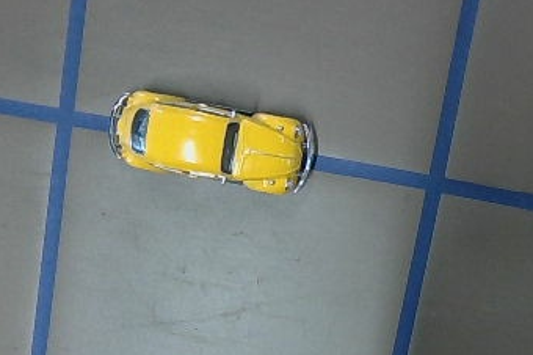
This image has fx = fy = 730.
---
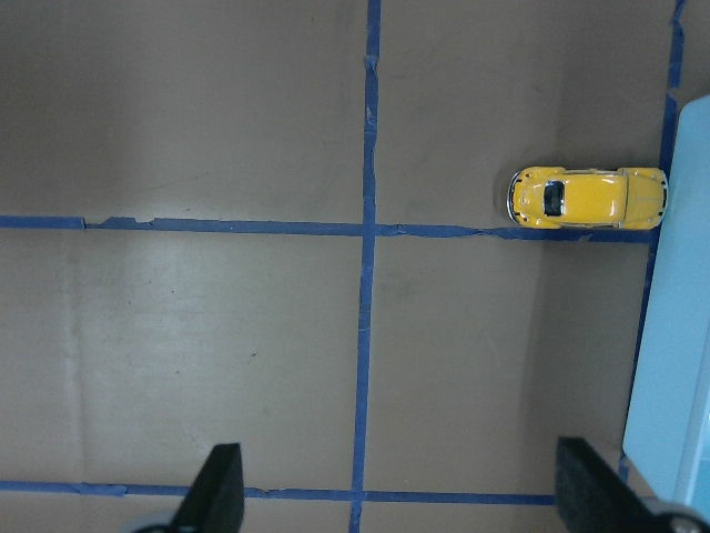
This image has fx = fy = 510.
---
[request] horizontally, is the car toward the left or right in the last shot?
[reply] right
